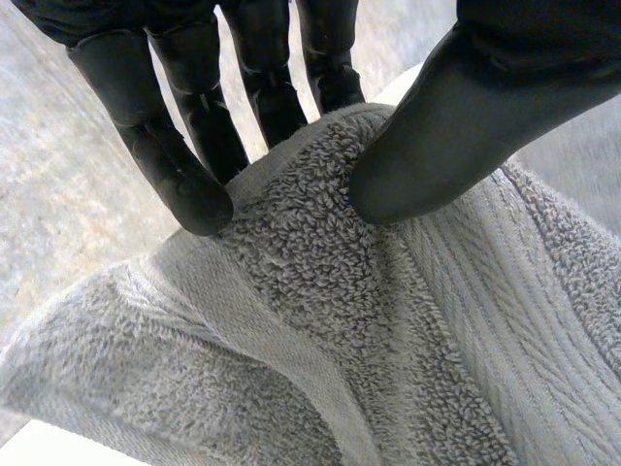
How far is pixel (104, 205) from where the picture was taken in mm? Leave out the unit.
593
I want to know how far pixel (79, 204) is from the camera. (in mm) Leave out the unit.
574
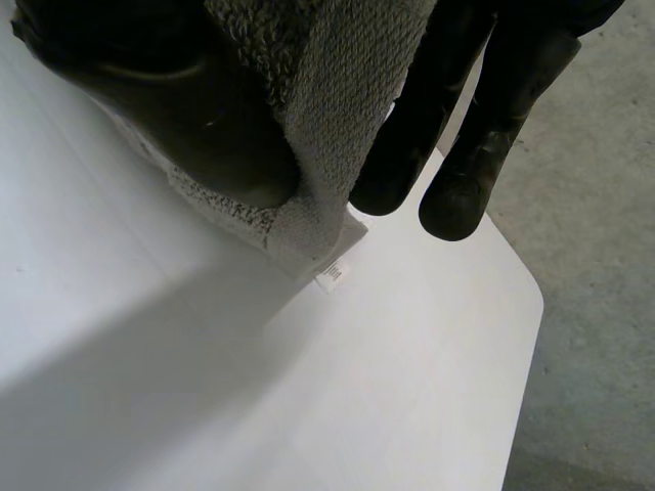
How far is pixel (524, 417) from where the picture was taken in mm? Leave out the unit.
804
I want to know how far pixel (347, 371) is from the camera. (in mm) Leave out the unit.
330
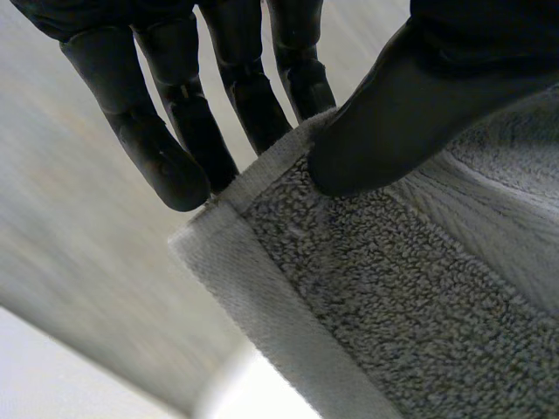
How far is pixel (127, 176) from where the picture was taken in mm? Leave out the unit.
514
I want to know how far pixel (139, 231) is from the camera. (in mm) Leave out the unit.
525
